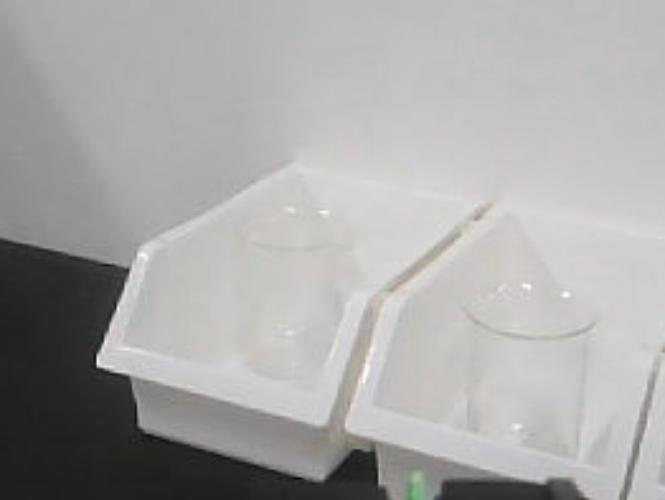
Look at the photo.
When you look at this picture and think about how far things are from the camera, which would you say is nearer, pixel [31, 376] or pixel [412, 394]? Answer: pixel [412, 394]
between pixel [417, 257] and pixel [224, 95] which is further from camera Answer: pixel [224, 95]
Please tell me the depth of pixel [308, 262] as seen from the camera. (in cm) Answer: 85.3
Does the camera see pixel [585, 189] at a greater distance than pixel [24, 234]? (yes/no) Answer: no
